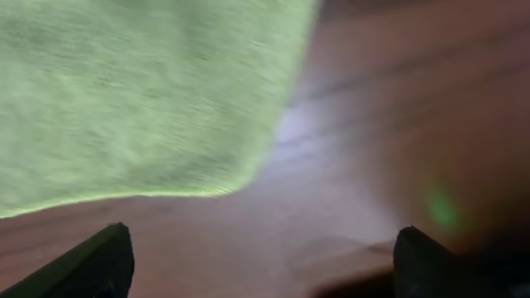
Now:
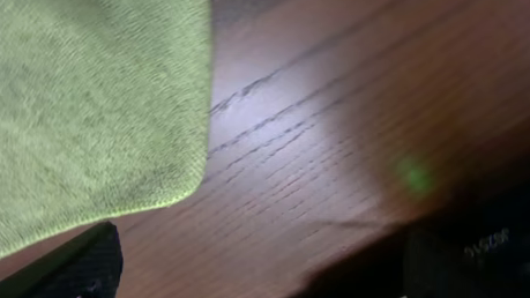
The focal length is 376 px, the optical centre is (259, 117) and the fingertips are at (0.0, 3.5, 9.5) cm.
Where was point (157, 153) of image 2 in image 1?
[215, 140]
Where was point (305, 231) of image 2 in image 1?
[330, 246]
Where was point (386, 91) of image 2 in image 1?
[450, 127]
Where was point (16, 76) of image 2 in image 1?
[91, 30]
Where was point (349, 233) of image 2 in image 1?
[372, 257]
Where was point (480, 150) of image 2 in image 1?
[529, 201]
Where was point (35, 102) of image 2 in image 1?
[102, 61]
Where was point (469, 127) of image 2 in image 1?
[527, 176]
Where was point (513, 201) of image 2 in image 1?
out of view
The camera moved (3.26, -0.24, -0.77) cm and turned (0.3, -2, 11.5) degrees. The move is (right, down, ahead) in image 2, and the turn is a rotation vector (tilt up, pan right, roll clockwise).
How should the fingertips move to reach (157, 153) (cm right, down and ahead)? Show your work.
Same point in image 1: (215, 140)
Lens distortion: small
With the camera's turn undone = (215, 140) rotated by (-0.3, 2, -11.5) degrees = (234, 149)
Shift in x = 234 − 157 = 77 px
Pixels from centre = 234 − 259 = -25 px
Depth = (focal length × move right − pixels from centre × move ahead) / shift = (376 × 3.26 − (-25) × (-0.77)) / 77 = (1225.76 − 19.25) / 77 = 1206.51 / 77 = 15.7 cm
Right of the camera = (x − centre x) × depth / focal length = (157 − 259) × 15.7 / 376 = -4.3 cm
Down from the camera = (y − centre y) × depth / focal length = (153 − 117) × 15.7 / 376 = 1.5 cm
Offset = (right, down, depth) − fingertips = (-4.3, 1.5, 15.7) − (0.0, 3.5, 9.5) = (-4.3, -2.0, 6.2) cm
Between the fingers? no
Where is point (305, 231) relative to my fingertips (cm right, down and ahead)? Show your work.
Same point in image 1: (330, 246)
Lens distortion: small
With the camera's turn undone = (330, 246) rotated by (-0.3, 2, -11.5) degrees = (369, 231)
Shift in x = 369 − 305 = 64 px
Pixels from centre = 369 − 259 = 110 px
Depth = (focal length × move right − pixels from centre × move ahead) / shift = (376 × 3.26 − 110 × (-0.77)) / 64 = (1225.76 − (-84.7)) / 64 = 1310.46 / 64 = 20.5 cm
Right of the camera = (x − centre x) × depth / focal length = (305 − 259) × 20.5 / 376 = 2.5 cm
Down from the camera = (y − centre y) × depth / focal length = (231 − 117) × 20.5 / 376 = 6.2 cm
Offset = (right, down, depth) − fingertips = (2.5, 6.2, 20.5) − (0.0, 3.5, 9.5) = (2.5, 2.7, 11.0) cm
Between the fingers? no
